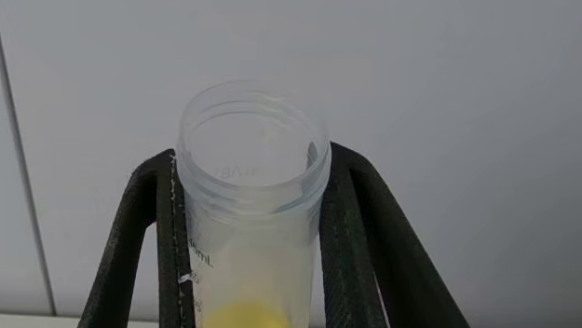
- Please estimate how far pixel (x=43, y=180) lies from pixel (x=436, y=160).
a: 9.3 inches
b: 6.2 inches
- a
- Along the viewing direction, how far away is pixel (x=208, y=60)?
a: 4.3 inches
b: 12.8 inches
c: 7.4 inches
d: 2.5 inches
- b
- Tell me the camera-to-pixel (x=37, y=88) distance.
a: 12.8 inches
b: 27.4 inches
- a
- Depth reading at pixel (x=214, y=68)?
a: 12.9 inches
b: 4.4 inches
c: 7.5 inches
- a
